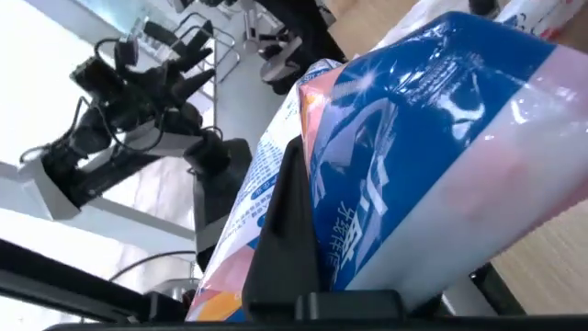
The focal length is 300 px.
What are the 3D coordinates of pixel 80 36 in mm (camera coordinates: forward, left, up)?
(2827, 2062, 1226)

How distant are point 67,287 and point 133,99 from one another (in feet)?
1.067

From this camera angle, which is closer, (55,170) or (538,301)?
(538,301)

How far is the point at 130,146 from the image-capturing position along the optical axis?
54.3 cm

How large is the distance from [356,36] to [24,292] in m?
0.856

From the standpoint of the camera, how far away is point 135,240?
5.890ft

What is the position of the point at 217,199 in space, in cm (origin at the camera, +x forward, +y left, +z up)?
(61.1, 15.7, -7.5)

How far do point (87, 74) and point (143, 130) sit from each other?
0.120m

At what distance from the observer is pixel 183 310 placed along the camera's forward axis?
40.3cm

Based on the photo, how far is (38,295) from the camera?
283mm

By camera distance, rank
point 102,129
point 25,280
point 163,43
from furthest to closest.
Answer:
1. point 163,43
2. point 102,129
3. point 25,280

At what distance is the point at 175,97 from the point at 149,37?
10.305 feet

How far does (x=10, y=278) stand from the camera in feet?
0.867

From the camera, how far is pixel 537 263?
35.5 cm

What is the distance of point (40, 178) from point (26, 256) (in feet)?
1.168

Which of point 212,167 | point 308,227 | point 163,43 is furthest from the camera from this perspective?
point 163,43

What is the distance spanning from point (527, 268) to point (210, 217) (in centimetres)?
50.8

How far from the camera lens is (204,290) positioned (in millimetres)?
107

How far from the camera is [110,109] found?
517 mm

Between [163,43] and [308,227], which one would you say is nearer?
[308,227]

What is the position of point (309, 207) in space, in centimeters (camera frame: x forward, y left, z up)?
(8.1, -0.4, -1.2)

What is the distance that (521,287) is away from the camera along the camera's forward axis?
1.164 feet

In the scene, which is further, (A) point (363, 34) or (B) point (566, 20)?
(A) point (363, 34)
